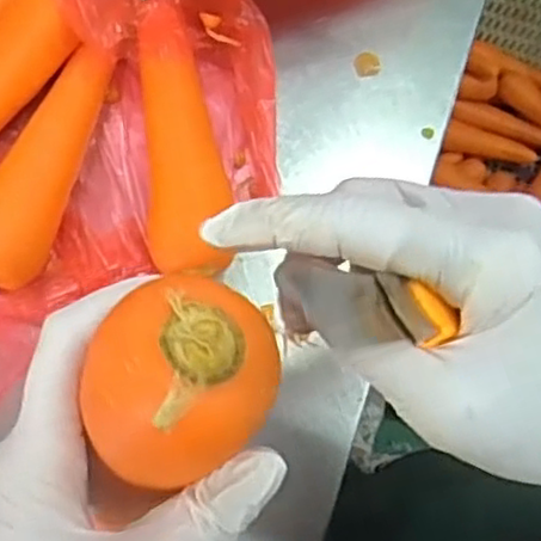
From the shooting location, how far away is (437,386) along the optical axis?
211 millimetres

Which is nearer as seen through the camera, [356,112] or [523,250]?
[523,250]

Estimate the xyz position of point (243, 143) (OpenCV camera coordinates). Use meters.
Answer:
(-0.016, -0.075, 0.463)

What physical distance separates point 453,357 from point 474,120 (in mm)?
1057

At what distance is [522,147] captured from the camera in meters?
1.21

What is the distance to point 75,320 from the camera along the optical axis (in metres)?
0.23

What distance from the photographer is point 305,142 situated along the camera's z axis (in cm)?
47.3

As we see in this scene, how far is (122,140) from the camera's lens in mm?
462

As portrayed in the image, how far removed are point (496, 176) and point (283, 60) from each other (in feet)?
2.70

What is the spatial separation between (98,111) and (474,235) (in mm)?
313

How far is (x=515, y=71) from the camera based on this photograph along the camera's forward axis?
45.32 inches

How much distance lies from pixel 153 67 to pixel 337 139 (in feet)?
0.39

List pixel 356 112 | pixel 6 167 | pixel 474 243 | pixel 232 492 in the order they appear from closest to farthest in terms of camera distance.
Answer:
pixel 474 243
pixel 232 492
pixel 6 167
pixel 356 112

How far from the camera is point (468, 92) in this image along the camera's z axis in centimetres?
118.1

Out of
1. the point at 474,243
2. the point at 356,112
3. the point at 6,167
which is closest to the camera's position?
the point at 474,243

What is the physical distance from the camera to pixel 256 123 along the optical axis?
1.492 ft

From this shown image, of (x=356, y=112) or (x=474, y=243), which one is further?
(x=356, y=112)

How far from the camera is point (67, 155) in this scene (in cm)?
43.8

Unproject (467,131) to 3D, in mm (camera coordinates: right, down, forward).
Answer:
(302, -213, 1215)

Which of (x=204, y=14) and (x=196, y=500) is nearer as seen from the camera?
(x=196, y=500)

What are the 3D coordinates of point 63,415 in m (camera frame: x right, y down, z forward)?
(-0.058, 0.040, 0.224)

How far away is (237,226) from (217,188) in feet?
0.72

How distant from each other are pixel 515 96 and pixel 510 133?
58 mm
